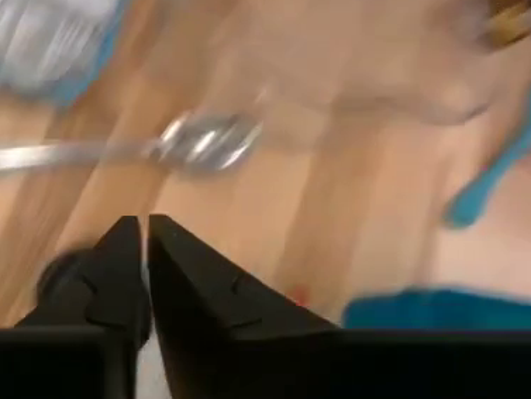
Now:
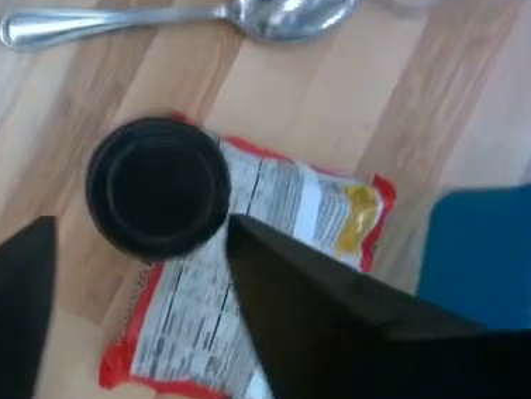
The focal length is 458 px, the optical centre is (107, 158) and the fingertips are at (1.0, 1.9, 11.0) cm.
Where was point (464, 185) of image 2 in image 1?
[365, 291]
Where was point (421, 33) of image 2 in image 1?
[311, 167]
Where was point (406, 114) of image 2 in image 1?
[310, 231]
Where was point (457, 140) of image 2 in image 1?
[355, 251]
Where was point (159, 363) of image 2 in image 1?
out of view
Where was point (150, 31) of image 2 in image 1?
[89, 164]
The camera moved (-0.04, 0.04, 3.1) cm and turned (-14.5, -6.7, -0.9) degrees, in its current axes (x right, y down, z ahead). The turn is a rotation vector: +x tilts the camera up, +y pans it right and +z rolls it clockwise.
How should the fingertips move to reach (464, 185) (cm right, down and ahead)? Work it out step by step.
In image 1: (365, 291)
Lens distortion: small
Without the rotation = (365, 291) rotated by (14.5, 6.7, 0.9) degrees = (426, 181)
Parallax in x = 426 - 464 = -38 px
Pixels from centre = 426 - 107 = 319 px
Depth = (focal length * move right - pixels from centre * move ahead) / parallax = (458 * (-0.04) - 319 * 3.1) / (-38) = (-18.32 - 988.9) / (-38) = -1007.22 / (-38) = 26.5 cm
Right of the camera: about 20.9 cm
Down from the camera: about 1.6 cm
From the fingertips = (right, down, depth) - fingertips = (20.9, 1.6, 26.5) - (1.0, 1.9, 11.0) = (19.9, -0.3, 15.5) cm
Is that point where the fingertips would close? no
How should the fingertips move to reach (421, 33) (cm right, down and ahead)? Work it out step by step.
In image 1: (311, 167)
Lens distortion: small, but the shift is too small to rely on once the turn is undone
Estimated depth: about 25.6 cm
Right of the camera: about 17.8 cm
Down from the camera: about -7.1 cm
From the fingertips = (right, down, depth) - fingertips = (17.8, -7.1, 25.6) - (1.0, 1.9, 11.0) = (16.8, -9.0, 14.6) cm
Is that point where the fingertips would close? no
